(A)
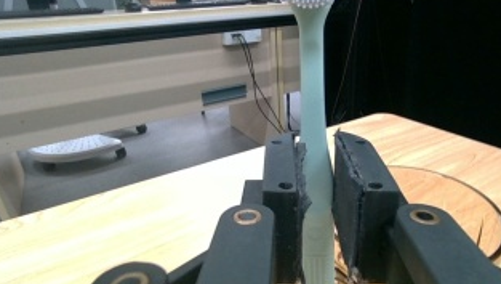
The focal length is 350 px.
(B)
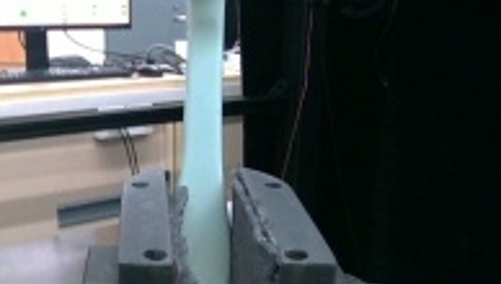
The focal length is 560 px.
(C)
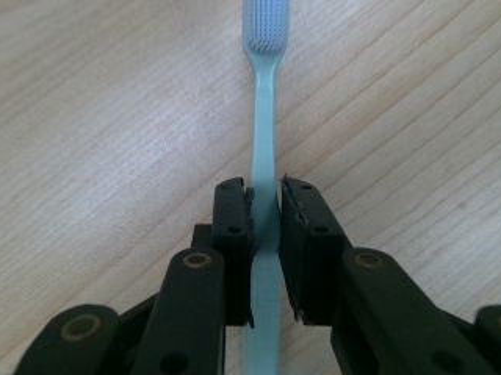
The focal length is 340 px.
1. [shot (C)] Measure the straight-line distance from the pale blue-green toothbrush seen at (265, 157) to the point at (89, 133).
0.069 meters
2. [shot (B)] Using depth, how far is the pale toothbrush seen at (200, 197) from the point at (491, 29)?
1.308 meters
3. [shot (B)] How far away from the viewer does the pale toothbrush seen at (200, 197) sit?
0.106 meters
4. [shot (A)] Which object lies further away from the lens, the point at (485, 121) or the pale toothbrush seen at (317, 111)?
the point at (485, 121)
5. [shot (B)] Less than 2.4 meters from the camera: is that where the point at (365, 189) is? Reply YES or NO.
YES
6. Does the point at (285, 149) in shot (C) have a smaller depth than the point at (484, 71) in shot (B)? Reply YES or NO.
YES
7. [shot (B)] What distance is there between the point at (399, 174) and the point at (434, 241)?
0.188 meters
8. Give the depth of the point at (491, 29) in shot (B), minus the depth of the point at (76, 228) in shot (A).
0.964 meters
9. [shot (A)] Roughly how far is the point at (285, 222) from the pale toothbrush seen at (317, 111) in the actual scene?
0.037 meters
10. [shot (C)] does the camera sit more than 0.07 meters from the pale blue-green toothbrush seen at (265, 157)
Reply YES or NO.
YES
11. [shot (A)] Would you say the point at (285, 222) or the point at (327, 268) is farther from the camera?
the point at (327, 268)
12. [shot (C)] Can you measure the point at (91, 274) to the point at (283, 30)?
0.118 meters
